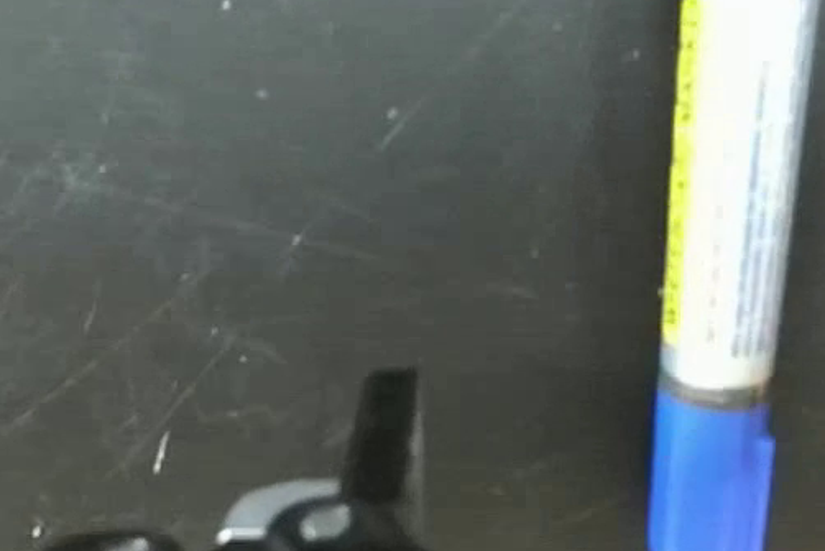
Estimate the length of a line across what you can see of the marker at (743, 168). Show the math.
Actual size ≈ 1.9 cm
Edges: (670, 163), (800, 173)
Size in pixels = √((800 − 670)² + (173 − 163)²) = 130 px
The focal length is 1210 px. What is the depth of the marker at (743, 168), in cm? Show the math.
Depth = focal length × actual size ÷ size in pixels = 1210 × 1.9 ÷ 130 = 17.7 cm
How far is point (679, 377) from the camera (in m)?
0.192
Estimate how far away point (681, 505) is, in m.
0.202
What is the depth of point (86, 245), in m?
0.195
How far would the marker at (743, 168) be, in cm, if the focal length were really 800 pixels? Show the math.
Depth = focal length × actual size ÷ size in pixels = 800 × 1.9 ÷ 130 = 11.7 cm
